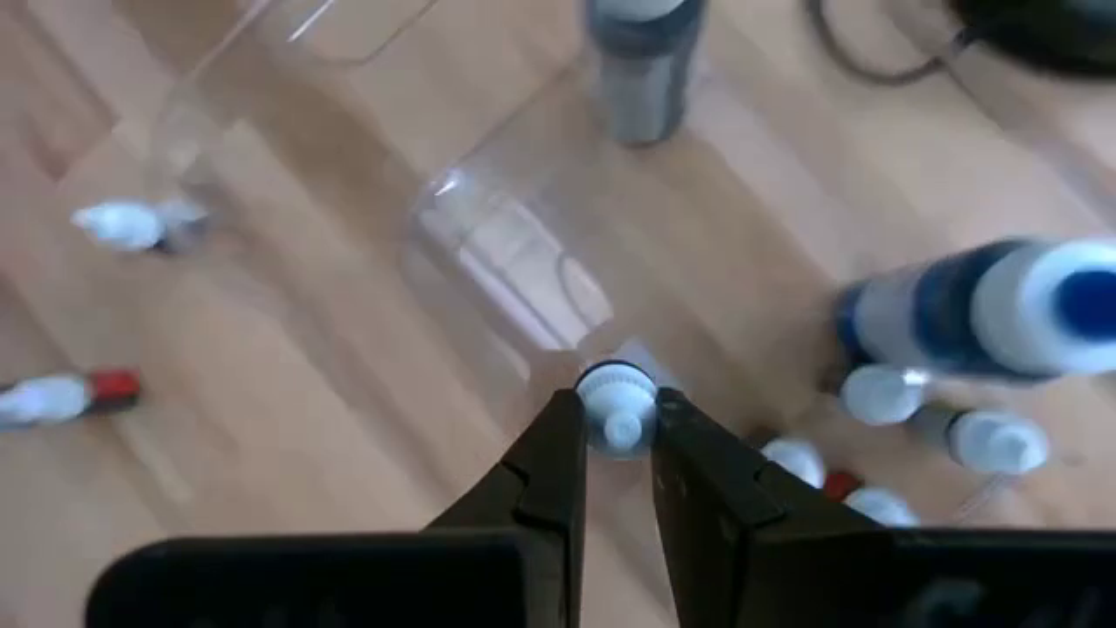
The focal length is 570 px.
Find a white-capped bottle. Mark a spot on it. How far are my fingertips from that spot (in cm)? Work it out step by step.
Where the fingertips would meet: at (621, 410), depth ~ 10.9 cm
White-capped bottle: at (998, 313), depth ~ 12.6 cm
Ahead = object depth - fingertip depth = 12.6 - 10.9 = 1.7 cm
Right of the fingertips ~ 8.7 cm
Down from the fingertips ~ -1.9 cm
Straight-line distance = sqrt(ahead**2 + right**2 + down**2) = sqrt(1.7**2 + 8.7**2 + (-1.9)**2) = 9.1 cm
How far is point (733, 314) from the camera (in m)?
0.219
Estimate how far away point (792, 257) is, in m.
0.217
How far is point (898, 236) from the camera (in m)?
0.212
